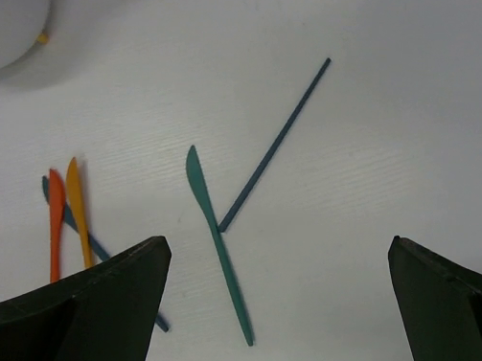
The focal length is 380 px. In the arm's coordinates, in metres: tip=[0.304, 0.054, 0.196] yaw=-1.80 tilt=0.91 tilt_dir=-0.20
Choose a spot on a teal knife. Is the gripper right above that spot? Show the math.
Teal knife: pixel (194, 166)
Where the gripper would land: (289, 228)
Offset right in the picture: about -0.087 m
Offset up in the picture: about 0.058 m
Picture right, in the arm's axes = (cos(yaw), sin(yaw)) = (cos(-1.80), sin(-1.80)) = (-0.227, -0.974)
Picture up, in the arm's axes = (-sin(yaw), cos(yaw)) = (0.974, -0.227)
Move = offset right * picture right + offset up * picture up = -0.087 * (-0.227, -0.974) + 0.058 * (0.974, -0.227) = (0.076, 0.072) m
Target = tip + move = (0.304, 0.054) + (0.076, 0.072) = (0.380, 0.126) m
Distance to move = sqrt(0.076^2 + 0.072^2) = 0.105 m
Lined up (within 0.02 m)? 0.105 >= 0.02, so no
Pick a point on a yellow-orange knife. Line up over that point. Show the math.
Yellow-orange knife: pixel (74, 187)
Where the gripper would land: (289, 228)
Offset right in the picture: about -0.199 m
Offset up in the picture: about 0.039 m
Picture right, in the arm's axes = (cos(yaw), sin(yaw)) = (cos(-1.80), sin(-1.80)) = (-0.227, -0.974)
Picture up, in the arm's axes = (-sin(yaw), cos(yaw)) = (0.974, -0.227)
Move = offset right * picture right + offset up * picture up = -0.199 * (-0.227, -0.974) + 0.039 * (0.974, -0.227) = (0.083, 0.185) m
Target = tip + move = (0.304, 0.054) + (0.083, 0.185) = (0.387, 0.239) m
Distance to move = sqrt(0.083^2 + 0.185^2) = 0.203 m
Lined up before moving (within 0.02 m)? 0.203 >= 0.02, so no
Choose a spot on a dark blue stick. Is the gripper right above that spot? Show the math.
Dark blue stick: pixel (274, 146)
Where the gripper would land: (289, 228)
Offset right in the picture: about -0.013 m
Offset up in the picture: about 0.074 m
Picture right, in the arm's axes = (cos(yaw), sin(yaw)) = (cos(-1.80), sin(-1.80)) = (-0.227, -0.974)
Picture up, in the arm's axes = (-sin(yaw), cos(yaw)) = (0.974, -0.227)
Move = offset right * picture right + offset up * picture up = -0.013 * (-0.227, -0.974) + 0.074 * (0.974, -0.227) = (0.075, -0.004) m
Target = tip + move = (0.304, 0.054) + (0.075, -0.004) = (0.379, 0.050) m
Distance to move = sqrt(0.075^2 + (-0.004)^2) = 0.075 m
Lined up (within 0.02 m)? 0.075 >= 0.02, so no
